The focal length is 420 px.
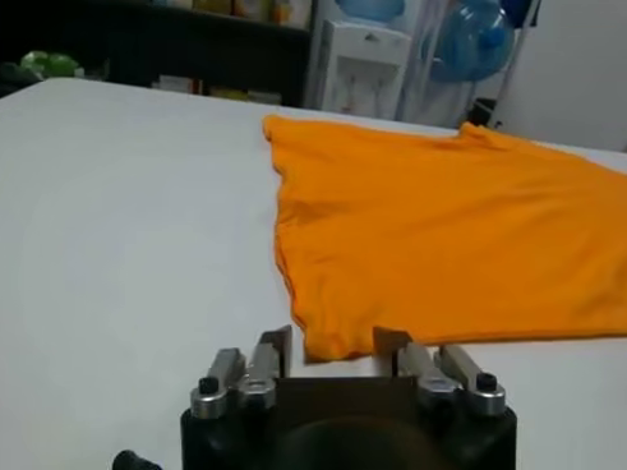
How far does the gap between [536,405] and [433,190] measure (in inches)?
10.67

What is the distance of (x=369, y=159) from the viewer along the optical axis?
0.51 metres

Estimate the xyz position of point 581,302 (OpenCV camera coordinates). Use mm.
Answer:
(193, 48, 298)

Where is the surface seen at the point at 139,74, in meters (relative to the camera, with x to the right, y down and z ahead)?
(-0.760, -0.699, 1.832)

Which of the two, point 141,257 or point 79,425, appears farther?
point 141,257

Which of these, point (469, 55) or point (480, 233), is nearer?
point (480, 233)

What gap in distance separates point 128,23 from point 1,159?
1668 mm

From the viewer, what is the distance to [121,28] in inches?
68.83

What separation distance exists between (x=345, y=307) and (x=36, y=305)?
17.2 centimetres

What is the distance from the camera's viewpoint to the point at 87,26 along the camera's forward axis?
1.74m

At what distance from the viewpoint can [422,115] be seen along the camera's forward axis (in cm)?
204.5

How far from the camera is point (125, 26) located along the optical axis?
1.74 m

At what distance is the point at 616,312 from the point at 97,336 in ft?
1.10

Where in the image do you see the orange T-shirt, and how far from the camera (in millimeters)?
(476,243), 358 millimeters

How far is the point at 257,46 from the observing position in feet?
5.97

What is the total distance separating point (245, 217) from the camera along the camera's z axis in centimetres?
34.3

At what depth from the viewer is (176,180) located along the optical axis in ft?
1.26

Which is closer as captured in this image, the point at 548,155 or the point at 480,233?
the point at 480,233
